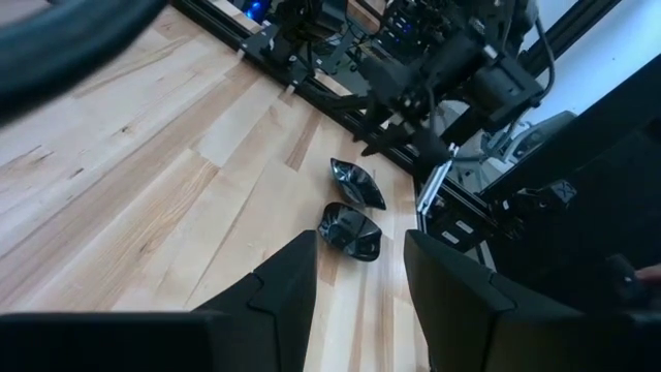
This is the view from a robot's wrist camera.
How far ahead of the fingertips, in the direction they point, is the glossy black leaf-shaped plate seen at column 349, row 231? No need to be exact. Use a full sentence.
Only counting the approach direction, the glossy black leaf-shaped plate seen at column 349, row 231 is forward of the fingertip plane by 11 inches.

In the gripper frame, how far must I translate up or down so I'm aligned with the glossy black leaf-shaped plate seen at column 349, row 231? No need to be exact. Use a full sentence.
In the gripper's frame, the vertical correction needed to align with the glossy black leaf-shaped plate seen at column 349, row 231 is 5 inches down.

